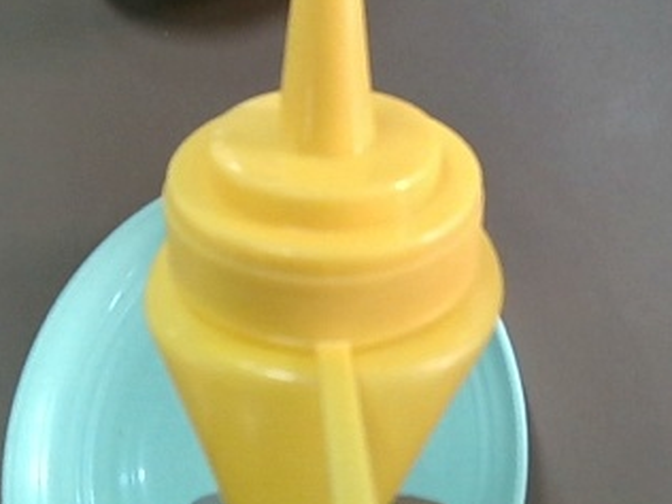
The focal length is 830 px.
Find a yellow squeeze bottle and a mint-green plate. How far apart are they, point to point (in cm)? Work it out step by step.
Yellow squeeze bottle: at (324, 290), depth ≈ 8.3 cm
Mint-green plate: at (101, 443), depth ≈ 31.7 cm
Offset across the image ≈ 14.2 cm
Depth offset = 31.7 − 8.3 = 23.4 cm
Straight-line distance = √(offset across the image² + depth offset²) = √(14.2² + 23.4²) = 27.4 cm
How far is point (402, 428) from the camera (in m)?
0.09
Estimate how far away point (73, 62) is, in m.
0.40
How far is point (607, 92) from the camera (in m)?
0.31
